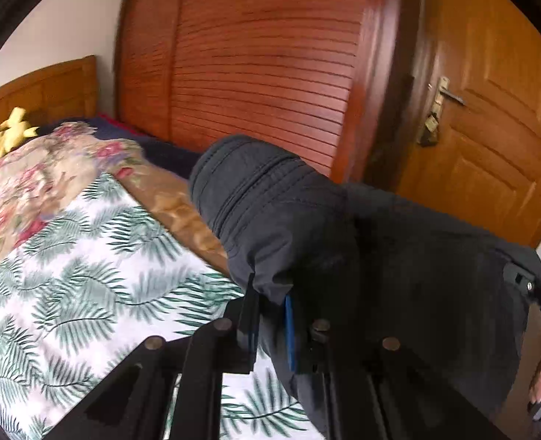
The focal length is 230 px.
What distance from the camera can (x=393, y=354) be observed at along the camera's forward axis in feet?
0.19

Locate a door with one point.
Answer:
(498, 131)

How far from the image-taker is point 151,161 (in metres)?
0.49

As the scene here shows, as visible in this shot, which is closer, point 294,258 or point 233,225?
point 294,258

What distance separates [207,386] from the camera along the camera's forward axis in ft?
0.16

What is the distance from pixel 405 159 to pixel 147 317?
973 millimetres

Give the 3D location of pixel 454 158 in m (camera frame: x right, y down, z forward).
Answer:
(0.734, -0.250, 0.663)

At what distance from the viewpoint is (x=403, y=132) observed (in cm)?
74.1

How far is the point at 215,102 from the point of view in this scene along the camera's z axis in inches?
22.60

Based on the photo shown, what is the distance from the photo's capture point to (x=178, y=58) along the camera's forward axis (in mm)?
584

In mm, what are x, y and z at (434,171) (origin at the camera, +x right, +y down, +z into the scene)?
(671, -201, 738)

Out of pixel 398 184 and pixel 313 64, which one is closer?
pixel 313 64

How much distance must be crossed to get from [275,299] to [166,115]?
0.87m

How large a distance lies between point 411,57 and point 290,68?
565 mm

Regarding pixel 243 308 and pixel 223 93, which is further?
pixel 223 93

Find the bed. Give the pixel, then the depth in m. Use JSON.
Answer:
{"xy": [92, 256], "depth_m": 0.289}

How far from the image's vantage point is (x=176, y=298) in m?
0.26

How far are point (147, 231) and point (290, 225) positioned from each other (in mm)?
296

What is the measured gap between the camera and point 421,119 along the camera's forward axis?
0.67 m

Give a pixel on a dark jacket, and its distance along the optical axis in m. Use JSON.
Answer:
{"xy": [284, 212], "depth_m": 0.120}

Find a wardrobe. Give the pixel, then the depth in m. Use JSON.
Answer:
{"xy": [262, 72], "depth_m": 0.451}
